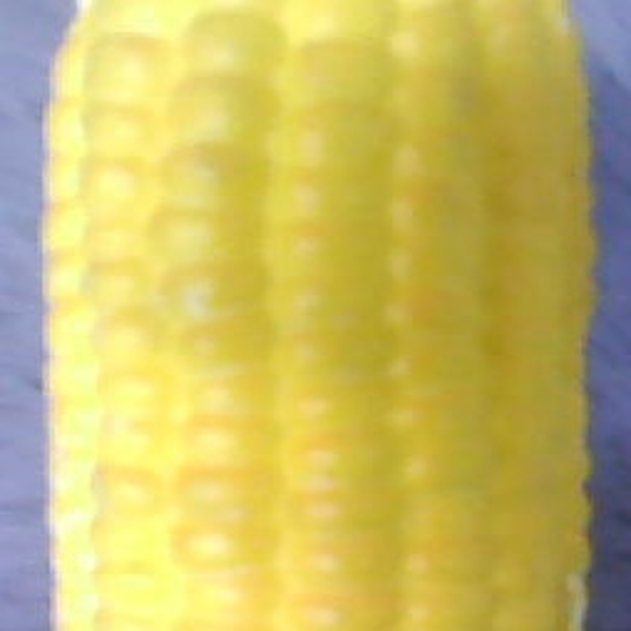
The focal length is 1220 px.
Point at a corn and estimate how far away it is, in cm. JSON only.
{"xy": [321, 244], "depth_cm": 8.8}
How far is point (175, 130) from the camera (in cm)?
8.9
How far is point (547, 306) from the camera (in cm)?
9.6
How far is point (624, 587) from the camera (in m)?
0.200
